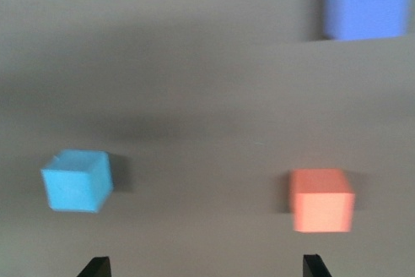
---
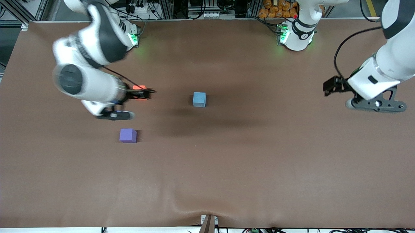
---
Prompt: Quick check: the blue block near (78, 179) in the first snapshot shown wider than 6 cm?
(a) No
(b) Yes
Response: (b)

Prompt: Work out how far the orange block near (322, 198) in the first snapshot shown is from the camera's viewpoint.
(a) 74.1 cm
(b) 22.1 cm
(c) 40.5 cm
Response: (c)

